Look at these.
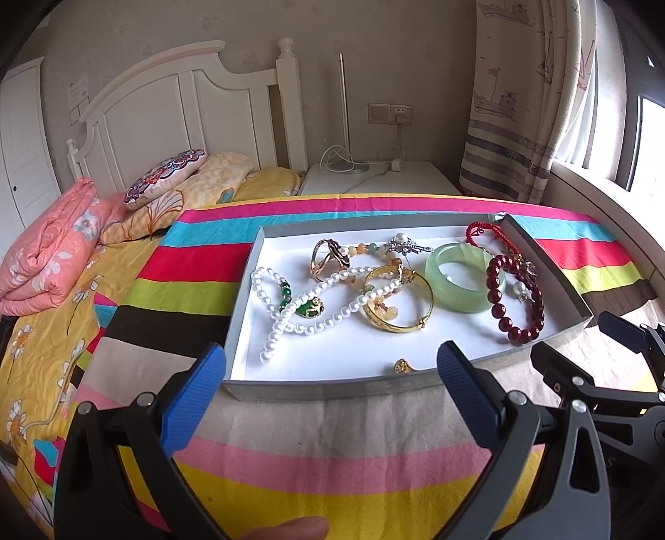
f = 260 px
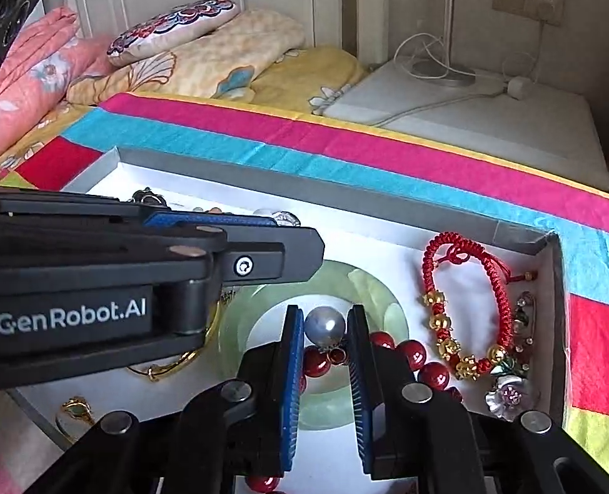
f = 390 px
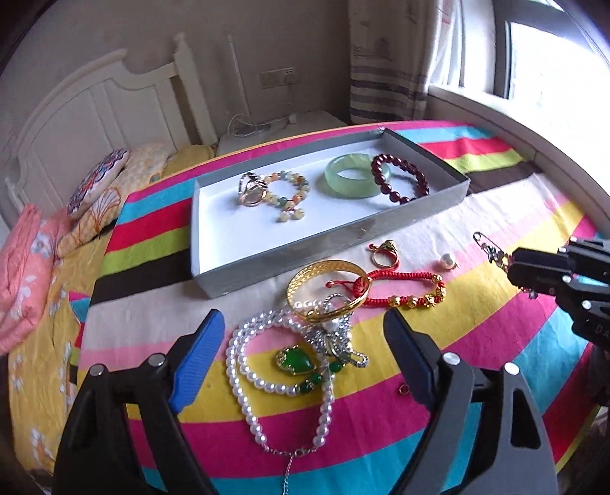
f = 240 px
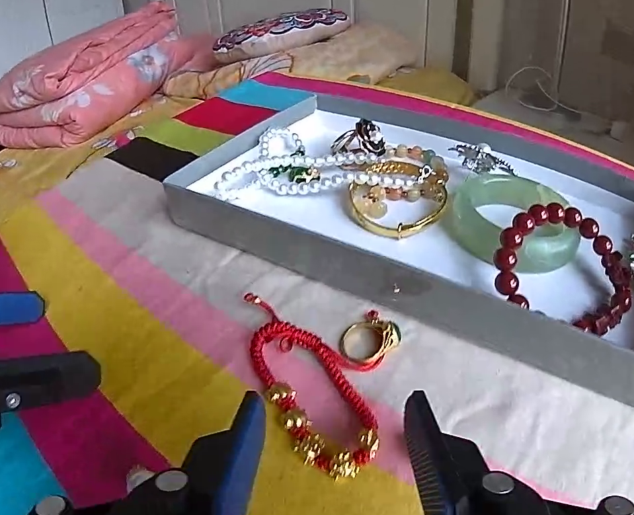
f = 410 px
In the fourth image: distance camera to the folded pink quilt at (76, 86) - 87.1 centimetres.
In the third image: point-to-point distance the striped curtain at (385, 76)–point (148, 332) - 95.4 centimetres.
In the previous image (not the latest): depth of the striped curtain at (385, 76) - 64.3 centimetres.
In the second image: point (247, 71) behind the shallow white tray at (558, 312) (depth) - 67.3 centimetres.
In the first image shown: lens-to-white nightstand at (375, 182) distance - 78.9 centimetres.
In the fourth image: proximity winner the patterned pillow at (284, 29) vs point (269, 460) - Point (269, 460).
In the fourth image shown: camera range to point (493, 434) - 13.7 centimetres.
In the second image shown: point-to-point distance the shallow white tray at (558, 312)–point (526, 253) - 4.6 centimetres.
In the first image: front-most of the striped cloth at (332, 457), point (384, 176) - The striped cloth at (332, 457).
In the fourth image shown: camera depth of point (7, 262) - 25.7 centimetres.
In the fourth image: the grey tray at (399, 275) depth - 17.2 centimetres.
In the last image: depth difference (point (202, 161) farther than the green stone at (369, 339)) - 8.2 centimetres.
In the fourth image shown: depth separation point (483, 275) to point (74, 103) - 66.9 centimetres.
